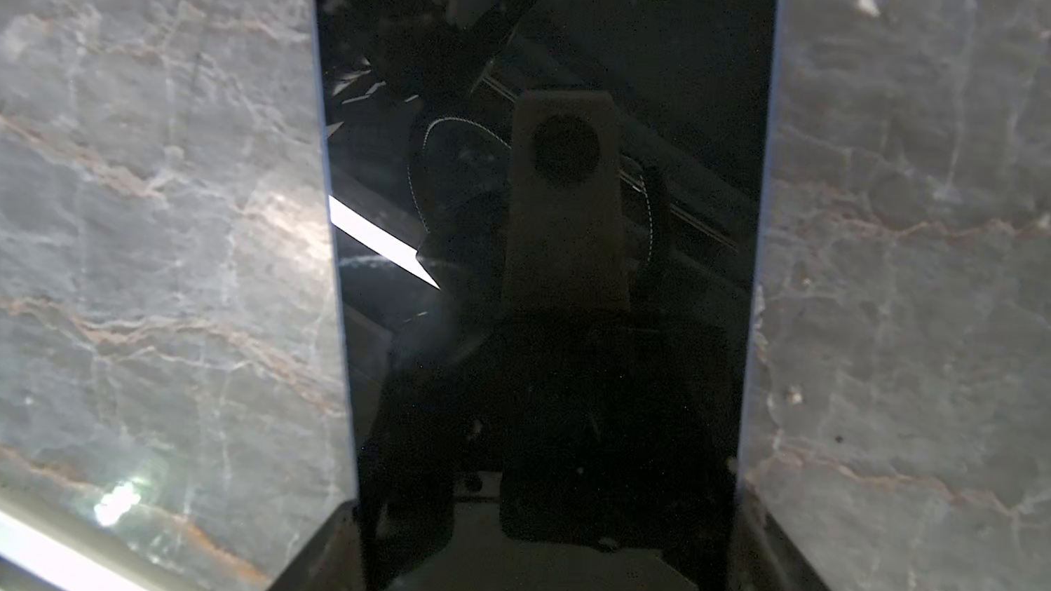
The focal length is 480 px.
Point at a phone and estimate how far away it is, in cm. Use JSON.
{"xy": [592, 12], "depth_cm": 8.0}
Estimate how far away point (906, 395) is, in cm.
9.2
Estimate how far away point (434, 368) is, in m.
0.089
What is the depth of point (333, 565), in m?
0.081
